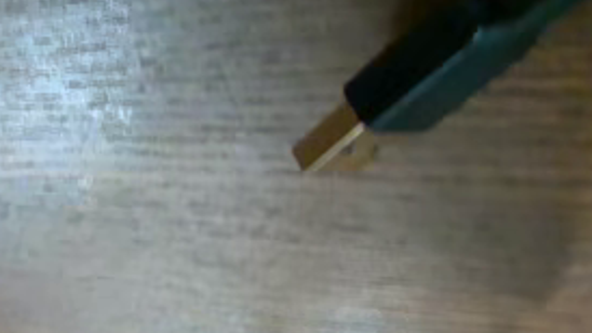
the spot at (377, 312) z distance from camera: 0.130 m
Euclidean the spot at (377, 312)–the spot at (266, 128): 0.042 m
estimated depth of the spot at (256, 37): 0.102 m
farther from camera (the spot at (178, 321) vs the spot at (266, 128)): the spot at (178, 321)
